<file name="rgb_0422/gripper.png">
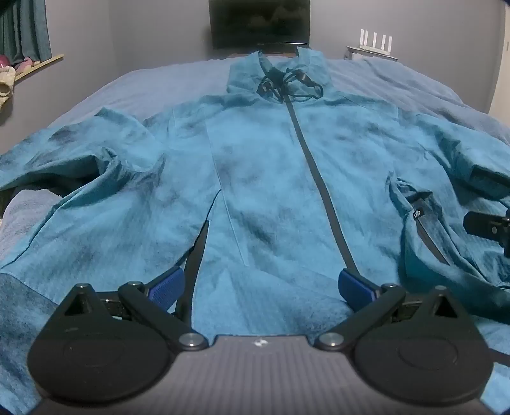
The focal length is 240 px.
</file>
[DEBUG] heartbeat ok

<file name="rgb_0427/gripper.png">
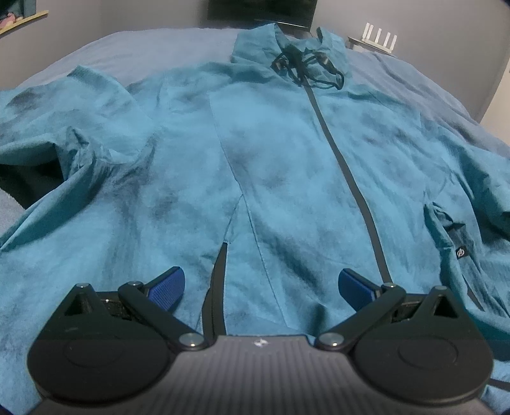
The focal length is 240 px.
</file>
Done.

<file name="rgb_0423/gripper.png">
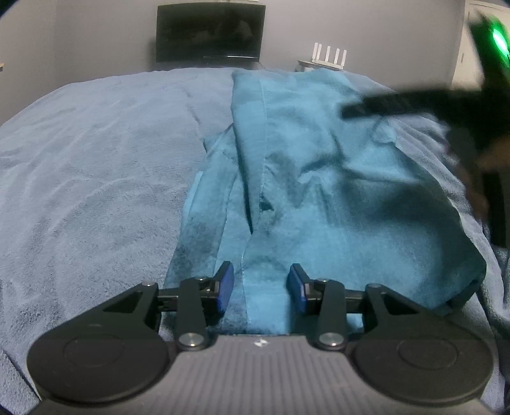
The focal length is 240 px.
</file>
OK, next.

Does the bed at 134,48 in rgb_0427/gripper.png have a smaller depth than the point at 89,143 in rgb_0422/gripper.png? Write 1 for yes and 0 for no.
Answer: 0
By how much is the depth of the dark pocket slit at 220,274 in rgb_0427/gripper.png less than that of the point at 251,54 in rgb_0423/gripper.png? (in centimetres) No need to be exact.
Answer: 137 cm.
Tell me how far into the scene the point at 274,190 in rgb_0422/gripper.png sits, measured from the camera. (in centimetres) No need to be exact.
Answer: ~33 cm.
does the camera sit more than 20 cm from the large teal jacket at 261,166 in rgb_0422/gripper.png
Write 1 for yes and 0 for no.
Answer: 1
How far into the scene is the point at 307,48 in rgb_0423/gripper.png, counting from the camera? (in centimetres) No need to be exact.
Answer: ~163 cm.
